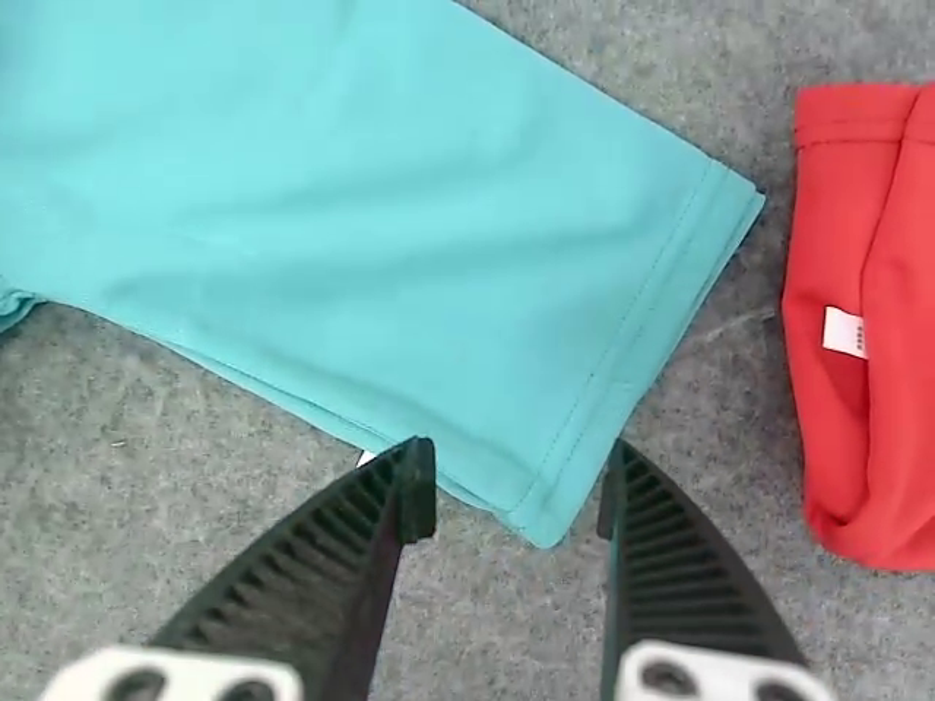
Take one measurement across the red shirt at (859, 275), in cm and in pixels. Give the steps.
Physical size ≈ 15.2 cm
Edges: (859, 85), (859, 560)
Apparent size = 560 − 85 = 475 px
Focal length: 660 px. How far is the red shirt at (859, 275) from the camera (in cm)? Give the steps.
Depth = focal length × physical size ÷ apparent size = 660 × 15.2 ÷ 475 = 21.1 cm
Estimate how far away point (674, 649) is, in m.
0.076
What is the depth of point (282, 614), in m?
0.084
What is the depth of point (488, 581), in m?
0.231
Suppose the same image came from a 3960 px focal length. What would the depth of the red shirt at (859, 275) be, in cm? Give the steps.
Depth = focal length × physical size ÷ apparent size = 3960 × 15.2 ÷ 475 = 126.7 cm
